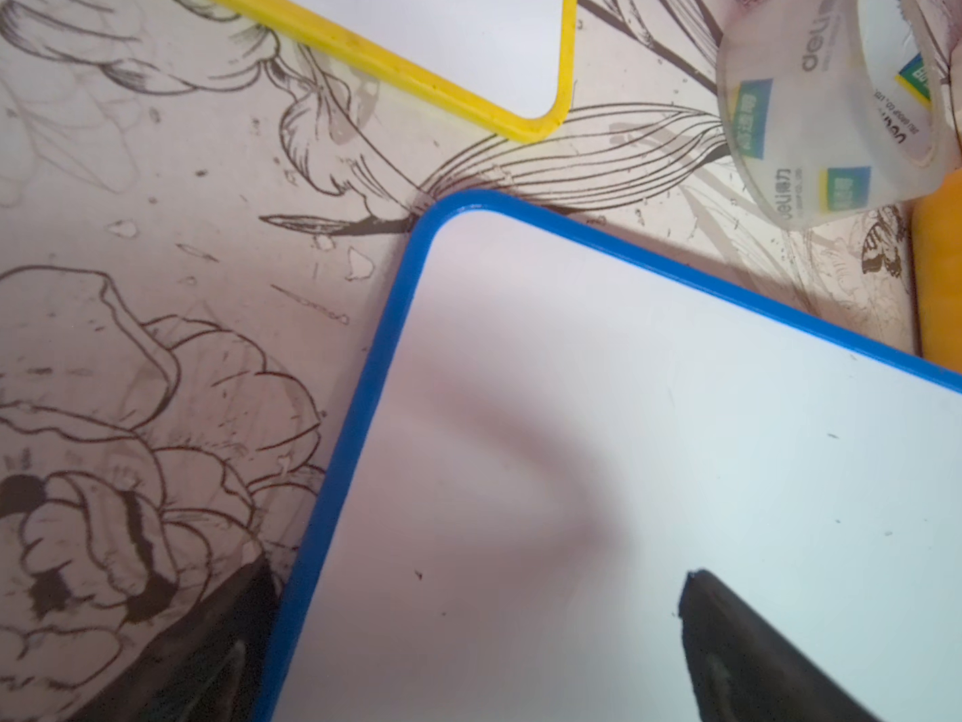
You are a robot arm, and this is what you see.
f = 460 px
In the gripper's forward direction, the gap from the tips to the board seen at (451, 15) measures 0.09 m.
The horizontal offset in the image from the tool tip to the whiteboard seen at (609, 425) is 0.04 m right.
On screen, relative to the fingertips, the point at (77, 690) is lower.
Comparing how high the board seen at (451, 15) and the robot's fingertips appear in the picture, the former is higher.
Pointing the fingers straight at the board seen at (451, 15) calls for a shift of 0.01 m left and 0.10 m up.
